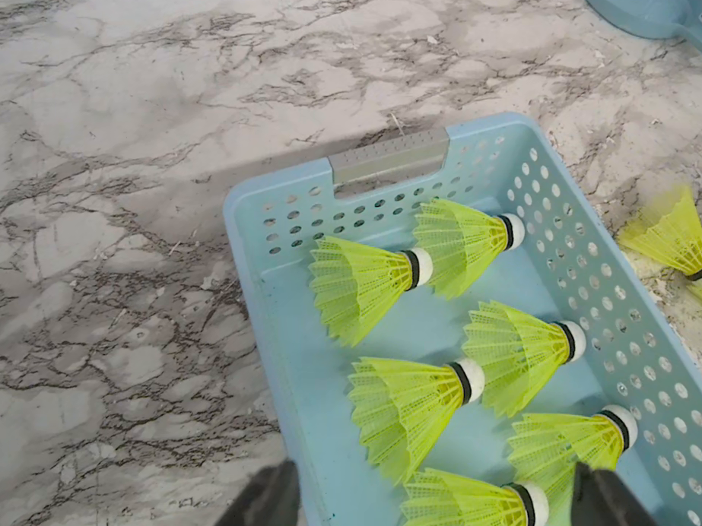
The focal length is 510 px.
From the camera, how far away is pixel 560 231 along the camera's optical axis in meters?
0.331

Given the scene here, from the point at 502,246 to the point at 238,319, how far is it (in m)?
0.185

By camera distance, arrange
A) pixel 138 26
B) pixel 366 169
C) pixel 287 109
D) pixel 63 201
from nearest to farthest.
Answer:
pixel 366 169
pixel 63 201
pixel 287 109
pixel 138 26

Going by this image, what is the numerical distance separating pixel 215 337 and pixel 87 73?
0.241 meters

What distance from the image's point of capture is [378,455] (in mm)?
311

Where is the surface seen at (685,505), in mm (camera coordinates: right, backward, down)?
(198, -292, 133)

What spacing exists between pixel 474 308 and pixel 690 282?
0.182 m

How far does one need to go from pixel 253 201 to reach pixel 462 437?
0.184 m

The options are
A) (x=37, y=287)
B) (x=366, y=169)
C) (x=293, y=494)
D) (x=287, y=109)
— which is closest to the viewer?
(x=293, y=494)

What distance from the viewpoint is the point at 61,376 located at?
33.8 cm

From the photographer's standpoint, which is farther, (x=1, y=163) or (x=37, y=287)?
(x=1, y=163)

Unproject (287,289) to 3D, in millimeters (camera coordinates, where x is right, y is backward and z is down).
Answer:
(-39, -360, 15)

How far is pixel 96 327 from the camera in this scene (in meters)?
0.350

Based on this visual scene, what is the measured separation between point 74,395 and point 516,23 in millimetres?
475

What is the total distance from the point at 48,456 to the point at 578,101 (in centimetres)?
46.7

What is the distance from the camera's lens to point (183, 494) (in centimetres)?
31.3

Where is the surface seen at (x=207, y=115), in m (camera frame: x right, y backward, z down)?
(-0.112, -0.424, -0.113)

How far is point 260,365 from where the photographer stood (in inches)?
13.48

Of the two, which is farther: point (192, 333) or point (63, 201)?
point (63, 201)

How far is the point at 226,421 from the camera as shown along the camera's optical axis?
12.93 inches

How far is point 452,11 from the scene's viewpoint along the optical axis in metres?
0.497

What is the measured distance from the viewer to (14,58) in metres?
0.439

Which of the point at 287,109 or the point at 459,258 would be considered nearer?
the point at 459,258
